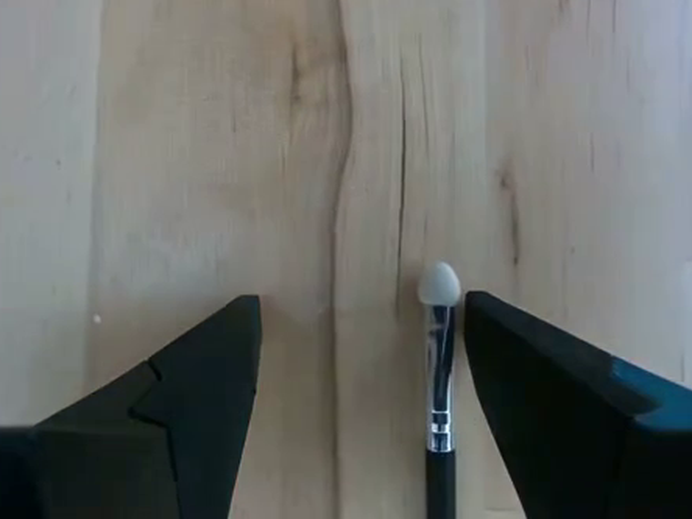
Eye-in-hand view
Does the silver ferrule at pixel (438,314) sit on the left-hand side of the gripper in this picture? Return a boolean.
false
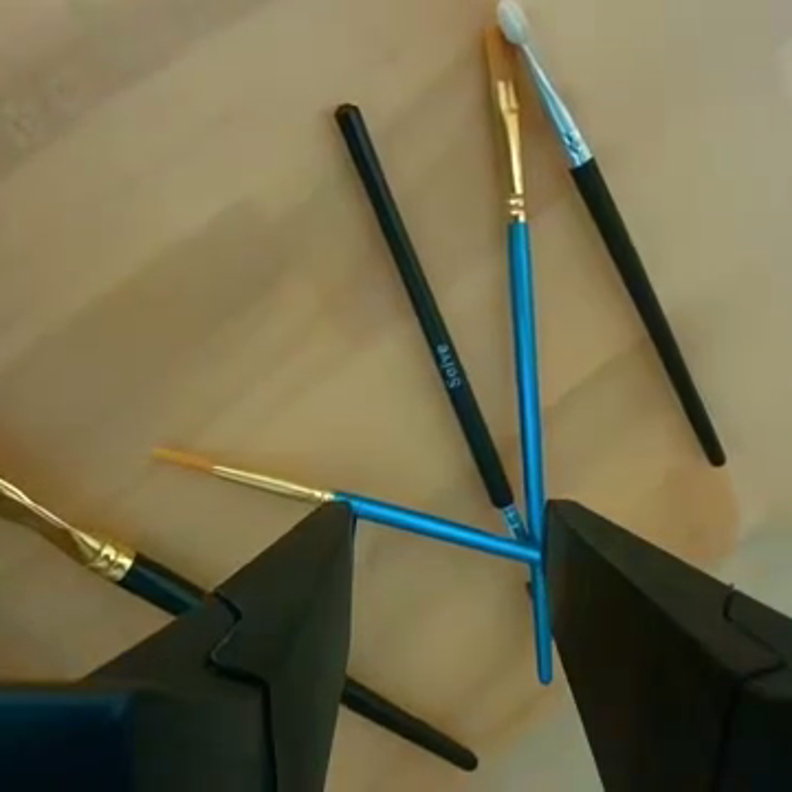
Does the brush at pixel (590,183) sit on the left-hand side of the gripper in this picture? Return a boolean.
false
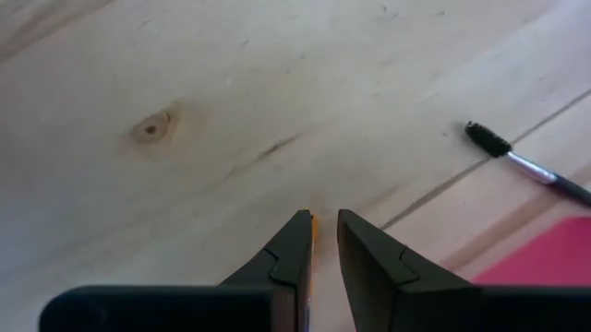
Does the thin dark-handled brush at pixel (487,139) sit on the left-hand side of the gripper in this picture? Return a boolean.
false
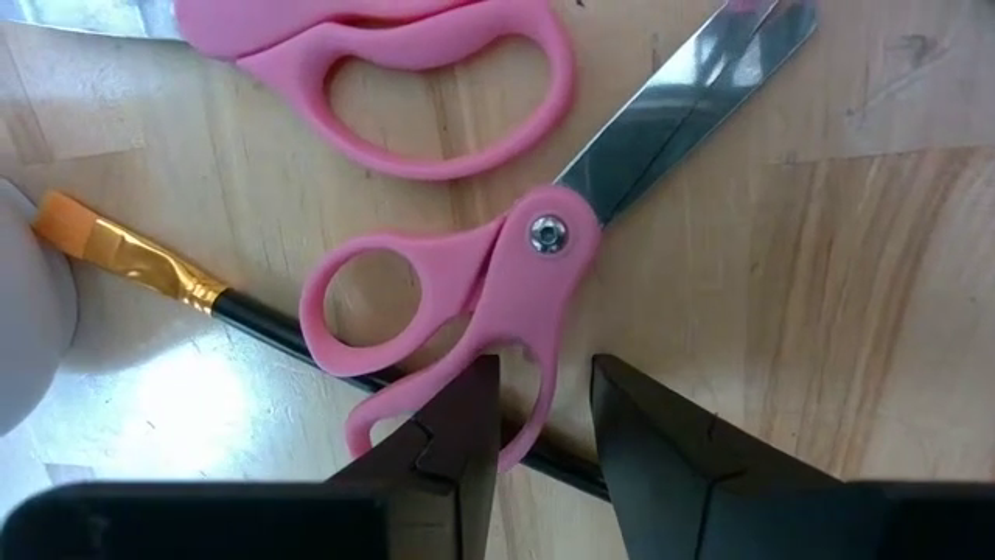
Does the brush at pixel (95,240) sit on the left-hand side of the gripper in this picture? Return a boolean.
true
